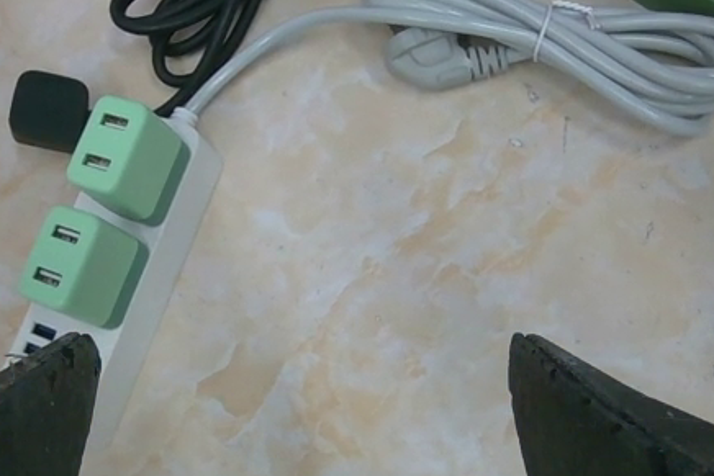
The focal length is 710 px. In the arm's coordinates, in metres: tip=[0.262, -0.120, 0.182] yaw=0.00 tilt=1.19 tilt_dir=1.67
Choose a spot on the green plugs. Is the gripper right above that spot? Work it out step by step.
Green plugs: at (84, 269)
Where the gripper would land: (398, 422)
Error right in the image ≈ -0.108 m
Error up in the image ≈ 0.053 m
Image right, in the arm's axes = (cos(yaw), sin(yaw)) = (cos(0.00), sin(0.00)) = (1.000, 0.000)
Image up, in the arm's axes = (-sin(yaw), cos(yaw)) = (0.000, 1.000)
Move = error right × image right + error up × image up = -0.108 × (1.000, 0.000) + 0.053 × (0.000, 1.000) = (-0.108, 0.053) m
Target = tip + move = (0.262, -0.120) + (-0.108, 0.053) = (0.154, -0.067) m
Distance to move = √((-0.108)² + 0.053²) = 0.120 m
Lined up (within 0.02 m)? 0.120 ≥ 0.02, so no
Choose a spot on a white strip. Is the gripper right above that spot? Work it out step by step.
White strip: at (172, 224)
Where the gripper would land: (398, 422)
Error right in the image ≈ -0.096 m
Error up in the image ≈ 0.088 m
Image right, in the arm's axes = (cos(yaw), sin(yaw)) = (cos(0.00), sin(0.00)) = (1.000, 0.000)
Image up, in the arm's axes = (-sin(yaw), cos(yaw)) = (0.000, 1.000)
Move = error right × image right + error up × image up = -0.096 × (1.000, 0.000) + 0.088 × (0.000, 1.000) = (-0.096, 0.088) m
Target = tip + move = (0.262, -0.120) + (-0.096, 0.088) = (0.166, -0.032) m
Distance to move = √((-0.096)² + 0.088²) = 0.130 m
Lined up (within 0.02 m)? 0.130 ≥ 0.02, so no
